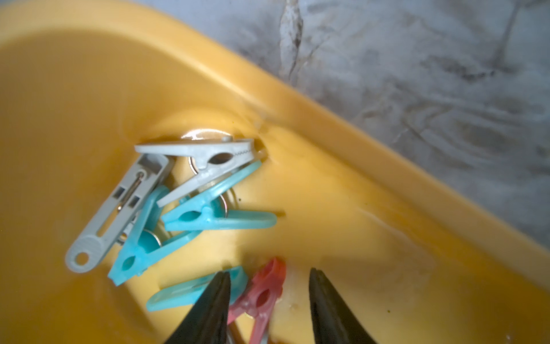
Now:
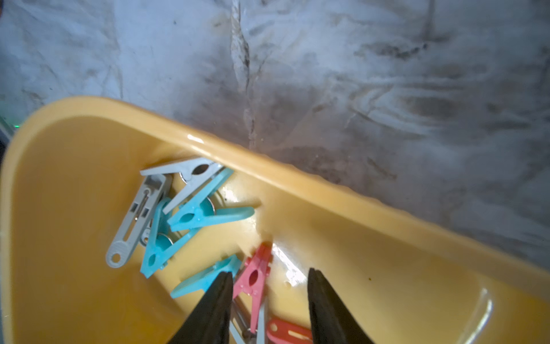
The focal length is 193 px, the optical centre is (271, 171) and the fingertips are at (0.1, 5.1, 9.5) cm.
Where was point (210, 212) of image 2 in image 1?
[221, 214]
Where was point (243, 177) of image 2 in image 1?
[268, 177]
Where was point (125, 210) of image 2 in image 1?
[106, 194]
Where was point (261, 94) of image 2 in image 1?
[307, 84]
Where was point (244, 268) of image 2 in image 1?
[254, 284]
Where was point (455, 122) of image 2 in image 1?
[504, 159]
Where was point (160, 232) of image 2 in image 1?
[146, 229]
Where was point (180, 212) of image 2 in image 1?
[182, 208]
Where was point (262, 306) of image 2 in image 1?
[266, 334]
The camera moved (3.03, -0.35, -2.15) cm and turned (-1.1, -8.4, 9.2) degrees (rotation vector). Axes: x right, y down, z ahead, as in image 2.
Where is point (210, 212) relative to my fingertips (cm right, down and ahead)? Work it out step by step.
In image 1: (221, 214)
Lens distortion: small
Without the rotation = (221, 214) rotated by (1.1, 8.4, -9.2) degrees = (257, 214)
Shift in x = 257 - 210 = 47 px
Pixels from centre = 257 - 271 = -14 px
Depth = (focal length · move right - pixels from centre · move ahead) / shift = (193 · 3.03 - (-14) · (-2.15)) / 47 = (584.79 - 30.1) / 47 = 554.69 / 47 = 11.8 cm
Right of the camera = (x - centre x) · depth / focal length = (210 - 271) · 11.8 / 193 = -3.7 cm
Down from the camera = (y - centre y) · depth / focal length = (212 - 171) · 11.8 / 193 = 2.5 cm
Offset = (right, down, depth) - fingertips = (-3.7, 2.5, 11.8) - (0.1, 5.1, 9.5) = (-3.8, -2.6, 2.3) cm
If I closed now, would that point be between the fingertips? no
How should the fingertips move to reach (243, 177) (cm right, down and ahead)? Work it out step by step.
In image 1: (268, 177)
Lens distortion: small
Without the rotation = (268, 177) rotated by (1.1, 8.4, -9.2) degrees = (297, 171)
Shift in x = 297 - 243 = 54 px
Pixels from centre = 297 - 271 = 26 px
Depth = (focal length · move right - pixels from centre · move ahead) / shift = (193 · 3.03 - 26 · (-2.15)) / 54 = (584.79 - (-55.9)) / 54 = 640.69 / 54 = 11.9 cm
Right of the camera = (x - centre x) · depth / focal length = (243 - 271) · 11.9 / 193 = -1.7 cm
Down from the camera = (y - centre y) · depth / focal length = (177 - 171) · 11.9 / 193 = 0.4 cm
Offset = (right, down, depth) - fingertips = (-1.7, 0.4, 11.9) - (0.1, 5.1, 9.5) = (-1.8, -4.7, 2.4) cm
If I closed now, would that point be between the fingertips? no
